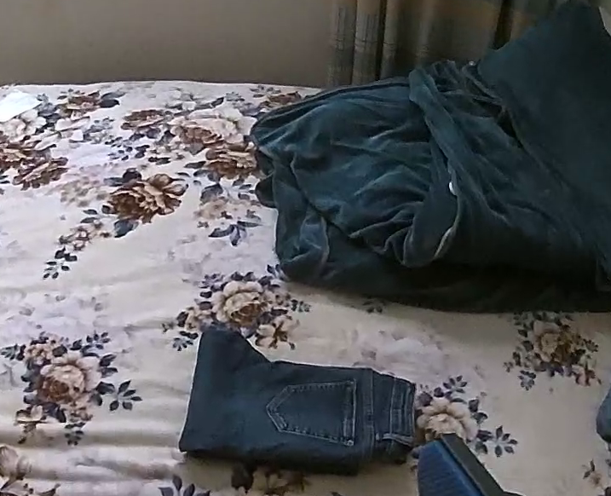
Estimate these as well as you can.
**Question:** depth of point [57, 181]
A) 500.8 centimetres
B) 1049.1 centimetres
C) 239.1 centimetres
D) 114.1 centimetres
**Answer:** D

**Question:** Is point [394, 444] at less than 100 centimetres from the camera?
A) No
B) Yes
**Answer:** B

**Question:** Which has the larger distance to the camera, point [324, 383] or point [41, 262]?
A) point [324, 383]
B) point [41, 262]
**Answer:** B

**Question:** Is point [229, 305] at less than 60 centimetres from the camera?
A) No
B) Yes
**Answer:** A

